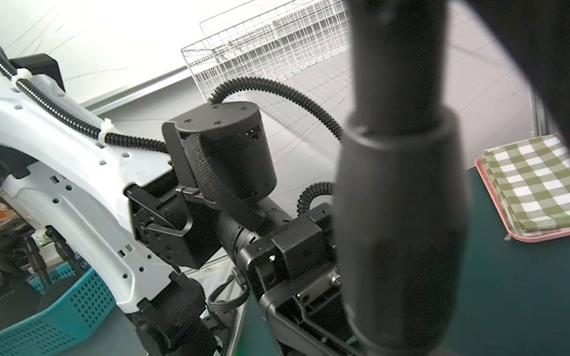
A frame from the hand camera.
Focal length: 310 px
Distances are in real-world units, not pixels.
The distance separating the spot at pixel (265, 255) and the spot at pixel (267, 282) is roughly 1.6 centimeters.
The distance between the camera and the spot at pixel (267, 282) comes out to 18.9 centimeters.
The estimated depth of the spot at pixel (541, 164) from the camera is 52.9 centimeters.
